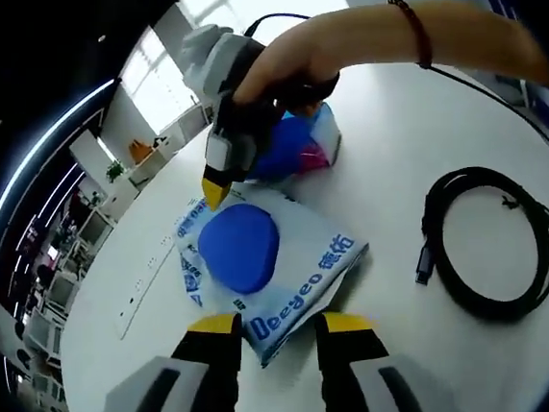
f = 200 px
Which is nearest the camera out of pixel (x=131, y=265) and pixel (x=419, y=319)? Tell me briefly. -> Going with pixel (x=419, y=319).
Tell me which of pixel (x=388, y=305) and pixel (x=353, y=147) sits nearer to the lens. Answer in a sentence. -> It's pixel (x=388, y=305).
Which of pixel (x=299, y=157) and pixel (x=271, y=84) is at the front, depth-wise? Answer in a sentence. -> Pretty sure it's pixel (x=271, y=84).
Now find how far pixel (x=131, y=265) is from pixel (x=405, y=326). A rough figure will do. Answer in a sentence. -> My estimate is 17 inches.
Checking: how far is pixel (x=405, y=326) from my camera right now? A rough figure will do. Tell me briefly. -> Approximately 3 inches.
